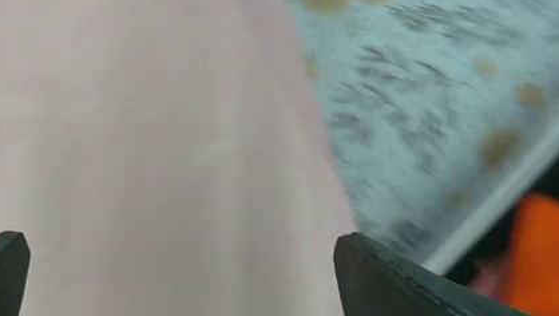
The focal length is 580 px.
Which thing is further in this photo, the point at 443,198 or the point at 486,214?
the point at 443,198

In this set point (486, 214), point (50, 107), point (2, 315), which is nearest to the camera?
point (2, 315)

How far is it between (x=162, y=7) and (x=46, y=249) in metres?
0.19

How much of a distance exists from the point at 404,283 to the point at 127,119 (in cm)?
31.7

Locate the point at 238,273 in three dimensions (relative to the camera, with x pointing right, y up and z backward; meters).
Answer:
(-0.028, -0.077, -0.385)

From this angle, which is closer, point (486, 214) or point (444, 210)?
point (486, 214)

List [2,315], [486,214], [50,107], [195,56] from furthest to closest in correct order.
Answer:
[195,56]
[50,107]
[486,214]
[2,315]

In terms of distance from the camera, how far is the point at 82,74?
395 millimetres

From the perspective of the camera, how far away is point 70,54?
39.7 centimetres

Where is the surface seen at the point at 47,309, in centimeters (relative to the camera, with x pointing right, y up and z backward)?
(-14.9, -9.8, -35.2)

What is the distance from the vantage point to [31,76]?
387 millimetres

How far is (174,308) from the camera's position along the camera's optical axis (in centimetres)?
37.0

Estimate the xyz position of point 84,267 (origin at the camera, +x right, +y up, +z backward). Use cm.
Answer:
(-12.8, -7.2, -36.3)

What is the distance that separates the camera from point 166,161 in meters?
0.39

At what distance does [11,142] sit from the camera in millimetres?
372

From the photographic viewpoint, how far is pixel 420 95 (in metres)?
0.45

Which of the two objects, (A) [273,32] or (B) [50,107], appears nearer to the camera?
(B) [50,107]

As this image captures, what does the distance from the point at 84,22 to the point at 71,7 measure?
0.051ft

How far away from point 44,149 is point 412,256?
26.2 centimetres

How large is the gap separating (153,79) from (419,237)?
0.21 m

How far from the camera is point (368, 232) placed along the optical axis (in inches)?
16.15

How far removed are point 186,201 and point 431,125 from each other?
0.19 metres

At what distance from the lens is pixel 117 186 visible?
381mm
